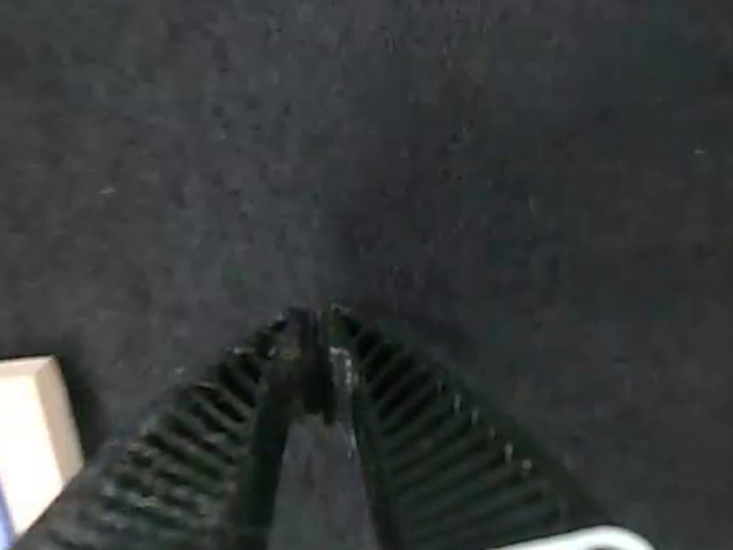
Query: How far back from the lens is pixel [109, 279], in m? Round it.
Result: 0.13 m
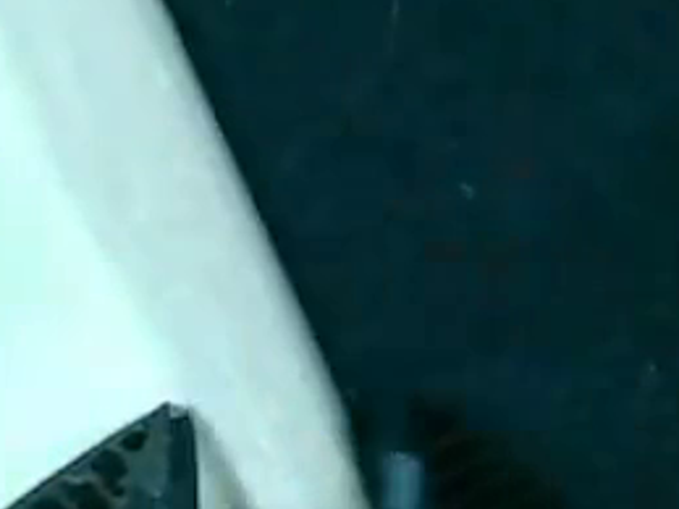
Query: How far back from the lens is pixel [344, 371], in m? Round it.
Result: 0.14 m
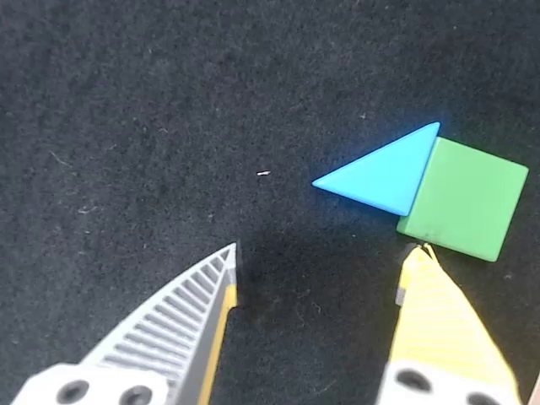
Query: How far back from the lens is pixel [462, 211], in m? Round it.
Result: 0.13 m
